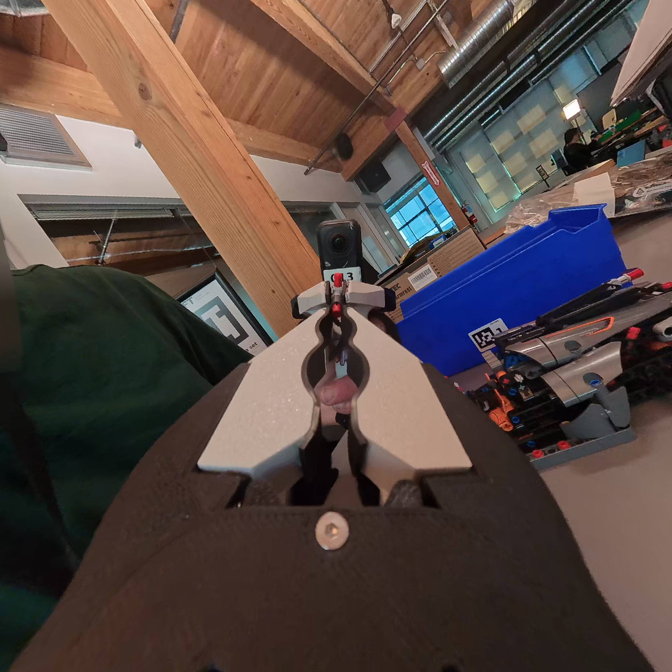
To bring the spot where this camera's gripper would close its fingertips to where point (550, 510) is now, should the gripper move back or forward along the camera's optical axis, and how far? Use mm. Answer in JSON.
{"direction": "back", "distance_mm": 96}

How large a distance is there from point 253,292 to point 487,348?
639 millimetres

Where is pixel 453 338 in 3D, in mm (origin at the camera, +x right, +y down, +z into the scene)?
(149, 3, 358)

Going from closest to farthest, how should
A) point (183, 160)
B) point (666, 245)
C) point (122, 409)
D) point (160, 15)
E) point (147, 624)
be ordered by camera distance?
1. point (147, 624)
2. point (122, 409)
3. point (666, 245)
4. point (183, 160)
5. point (160, 15)

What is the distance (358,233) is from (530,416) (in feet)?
0.71

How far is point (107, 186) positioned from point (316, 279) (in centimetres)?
211.4

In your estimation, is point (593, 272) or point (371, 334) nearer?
point (371, 334)

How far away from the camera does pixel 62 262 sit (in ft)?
4.85

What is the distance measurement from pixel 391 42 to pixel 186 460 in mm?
5177

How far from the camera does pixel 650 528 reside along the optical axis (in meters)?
0.13

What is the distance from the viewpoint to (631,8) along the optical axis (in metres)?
4.42

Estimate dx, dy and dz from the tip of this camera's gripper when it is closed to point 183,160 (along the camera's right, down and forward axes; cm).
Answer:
(-40.3, -44.9, 59.4)

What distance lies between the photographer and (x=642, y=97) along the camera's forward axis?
4076mm

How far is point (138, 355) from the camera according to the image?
0.31 meters

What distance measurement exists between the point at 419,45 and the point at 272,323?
529.6 centimetres

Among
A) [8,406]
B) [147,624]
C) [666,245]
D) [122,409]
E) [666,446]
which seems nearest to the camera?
[147,624]

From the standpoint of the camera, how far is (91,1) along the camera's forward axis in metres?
0.69

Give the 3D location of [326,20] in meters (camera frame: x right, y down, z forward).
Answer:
(-0.102, -3.223, 2.876)

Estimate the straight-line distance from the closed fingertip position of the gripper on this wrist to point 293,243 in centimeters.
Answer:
70.0

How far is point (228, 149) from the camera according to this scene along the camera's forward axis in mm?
772

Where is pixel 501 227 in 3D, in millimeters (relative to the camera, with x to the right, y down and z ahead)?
(939, -619, 1605)

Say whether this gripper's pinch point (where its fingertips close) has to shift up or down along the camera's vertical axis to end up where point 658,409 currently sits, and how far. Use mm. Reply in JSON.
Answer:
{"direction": "down", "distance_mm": 60}

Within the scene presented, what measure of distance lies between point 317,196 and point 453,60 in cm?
230.6

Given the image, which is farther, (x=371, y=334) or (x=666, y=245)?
(x=666, y=245)

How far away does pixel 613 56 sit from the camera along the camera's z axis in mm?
4680

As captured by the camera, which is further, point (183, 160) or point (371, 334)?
point (183, 160)

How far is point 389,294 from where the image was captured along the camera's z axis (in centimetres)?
22.1
